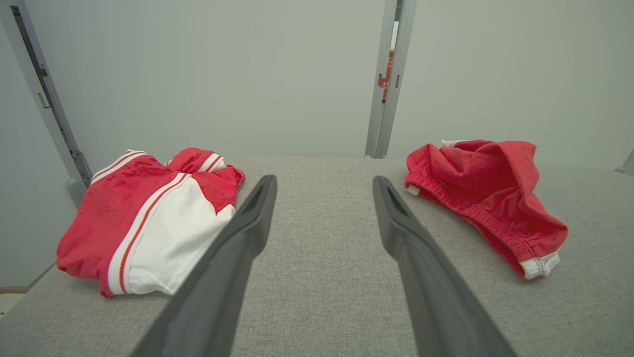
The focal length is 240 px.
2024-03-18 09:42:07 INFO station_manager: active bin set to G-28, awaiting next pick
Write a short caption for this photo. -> Gripper facing two crumpled garments
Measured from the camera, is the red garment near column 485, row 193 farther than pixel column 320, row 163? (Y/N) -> N
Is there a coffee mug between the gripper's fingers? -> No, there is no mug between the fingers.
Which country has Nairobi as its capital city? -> Nairobi is the capital city of Kenya.
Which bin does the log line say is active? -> The active bin is G-28.
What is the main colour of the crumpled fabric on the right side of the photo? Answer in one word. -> Red
